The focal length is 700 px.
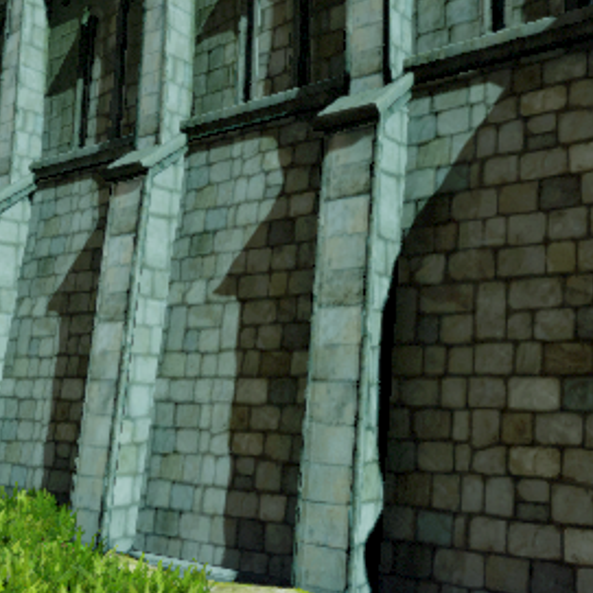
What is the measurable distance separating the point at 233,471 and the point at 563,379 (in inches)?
163

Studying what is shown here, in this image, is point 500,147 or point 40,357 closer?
point 500,147

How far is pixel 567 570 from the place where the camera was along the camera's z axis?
5.54 metres

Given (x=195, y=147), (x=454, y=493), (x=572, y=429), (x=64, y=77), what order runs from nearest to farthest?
(x=572, y=429)
(x=454, y=493)
(x=195, y=147)
(x=64, y=77)

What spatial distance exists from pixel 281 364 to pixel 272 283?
1.01 metres

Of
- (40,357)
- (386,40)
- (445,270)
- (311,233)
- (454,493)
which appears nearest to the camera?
(454,493)

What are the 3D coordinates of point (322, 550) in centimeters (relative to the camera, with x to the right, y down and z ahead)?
(29, 241, 671)

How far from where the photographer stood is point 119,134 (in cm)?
1162

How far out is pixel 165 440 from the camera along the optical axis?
30.3ft

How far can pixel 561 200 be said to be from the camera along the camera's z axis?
246 inches

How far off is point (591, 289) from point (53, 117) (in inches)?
390

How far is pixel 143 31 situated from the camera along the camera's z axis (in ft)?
34.6

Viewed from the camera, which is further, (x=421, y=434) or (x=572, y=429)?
(x=421, y=434)

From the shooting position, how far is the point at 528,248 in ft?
20.9

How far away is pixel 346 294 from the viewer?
23.2ft

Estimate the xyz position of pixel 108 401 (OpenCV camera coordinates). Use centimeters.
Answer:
(-222, 131, 933)

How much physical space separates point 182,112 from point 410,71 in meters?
3.79

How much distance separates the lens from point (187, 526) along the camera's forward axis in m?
8.68

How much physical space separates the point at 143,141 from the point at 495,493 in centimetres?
688

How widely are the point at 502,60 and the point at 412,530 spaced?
480 cm

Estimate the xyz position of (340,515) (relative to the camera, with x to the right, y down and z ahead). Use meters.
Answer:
(0.45, 2.06, 6.63)

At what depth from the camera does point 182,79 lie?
406 inches

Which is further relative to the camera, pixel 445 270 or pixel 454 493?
pixel 445 270
